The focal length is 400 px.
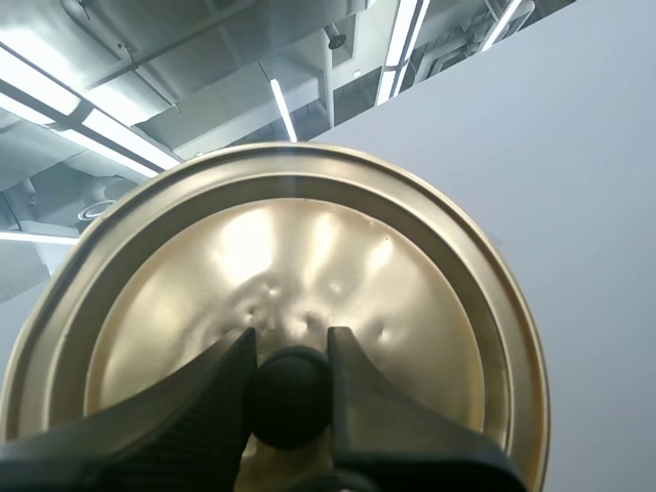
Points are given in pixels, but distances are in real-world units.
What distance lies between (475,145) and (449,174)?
0.04 metres

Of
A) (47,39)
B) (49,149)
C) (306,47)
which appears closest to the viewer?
(47,39)

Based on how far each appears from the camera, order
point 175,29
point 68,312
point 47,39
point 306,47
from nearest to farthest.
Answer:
point 68,312, point 47,39, point 175,29, point 306,47

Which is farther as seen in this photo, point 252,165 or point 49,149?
point 49,149

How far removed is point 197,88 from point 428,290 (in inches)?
99.68

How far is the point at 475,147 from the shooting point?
14.63 inches

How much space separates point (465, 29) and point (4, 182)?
436.2cm

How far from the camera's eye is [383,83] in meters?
3.22

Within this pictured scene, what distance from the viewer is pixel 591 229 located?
37.0cm

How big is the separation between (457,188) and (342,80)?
3.69 meters

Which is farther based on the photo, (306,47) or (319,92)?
(319,92)

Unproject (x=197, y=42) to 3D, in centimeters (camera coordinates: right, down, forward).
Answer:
(-68.0, -99.0, 194.7)

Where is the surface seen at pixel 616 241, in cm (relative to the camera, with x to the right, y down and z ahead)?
(26.4, -0.2, 37.0)

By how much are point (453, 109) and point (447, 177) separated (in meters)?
0.07

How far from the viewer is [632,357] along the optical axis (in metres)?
0.37

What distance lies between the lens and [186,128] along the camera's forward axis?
3273mm

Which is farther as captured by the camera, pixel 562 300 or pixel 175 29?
pixel 175 29

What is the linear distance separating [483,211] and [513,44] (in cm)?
16.4

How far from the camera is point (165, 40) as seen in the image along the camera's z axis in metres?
1.83

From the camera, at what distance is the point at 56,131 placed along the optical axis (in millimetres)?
1796

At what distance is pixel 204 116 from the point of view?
323.9 centimetres

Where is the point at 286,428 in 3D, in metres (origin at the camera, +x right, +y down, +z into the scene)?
(-0.014, 0.054, 0.114)

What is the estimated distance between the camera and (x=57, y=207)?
10.329 feet
